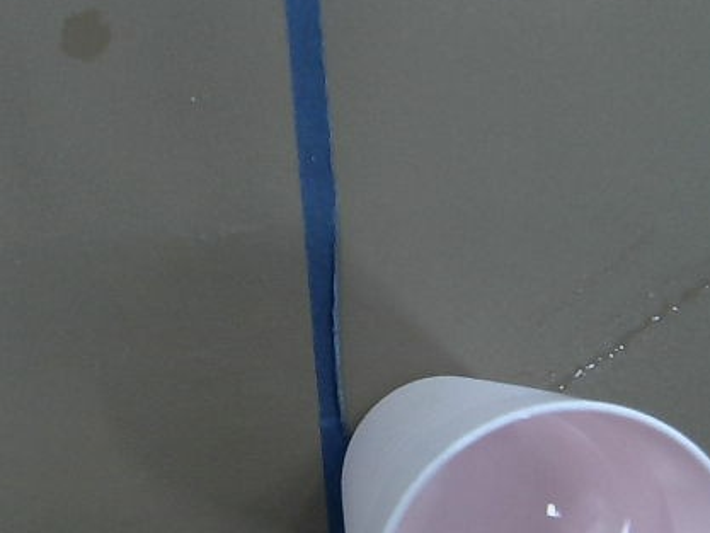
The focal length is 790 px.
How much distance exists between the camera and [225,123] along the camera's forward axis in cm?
21.7

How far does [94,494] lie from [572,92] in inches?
6.99

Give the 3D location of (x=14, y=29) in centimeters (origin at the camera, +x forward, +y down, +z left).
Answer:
(20.6, -6.3, 9.1)

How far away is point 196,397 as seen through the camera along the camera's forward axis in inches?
8.61

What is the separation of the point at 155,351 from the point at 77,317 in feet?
0.07

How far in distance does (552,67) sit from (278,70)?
81 millimetres

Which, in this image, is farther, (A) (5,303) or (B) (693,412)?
(B) (693,412)

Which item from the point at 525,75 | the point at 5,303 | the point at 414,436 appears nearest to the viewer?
the point at 414,436

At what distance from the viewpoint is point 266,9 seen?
0.716 feet

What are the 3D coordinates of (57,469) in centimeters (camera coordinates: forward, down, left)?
(21.3, 5.5, 8.0)

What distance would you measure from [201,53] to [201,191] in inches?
1.50

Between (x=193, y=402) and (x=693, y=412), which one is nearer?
(x=193, y=402)

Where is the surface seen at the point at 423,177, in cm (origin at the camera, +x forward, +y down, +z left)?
(22.8, -2.6, -2.0)

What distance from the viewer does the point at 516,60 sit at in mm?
232

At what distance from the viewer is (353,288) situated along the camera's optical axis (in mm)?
226

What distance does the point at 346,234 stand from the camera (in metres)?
0.23

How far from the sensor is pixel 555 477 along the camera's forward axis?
227 mm

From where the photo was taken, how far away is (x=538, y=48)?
0.764ft

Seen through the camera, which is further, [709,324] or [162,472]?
[709,324]

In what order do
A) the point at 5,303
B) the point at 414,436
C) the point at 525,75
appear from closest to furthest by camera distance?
1. the point at 414,436
2. the point at 5,303
3. the point at 525,75

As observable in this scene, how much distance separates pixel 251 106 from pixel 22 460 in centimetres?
11.4

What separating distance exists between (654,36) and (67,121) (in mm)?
173

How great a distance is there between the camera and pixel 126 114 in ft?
0.70
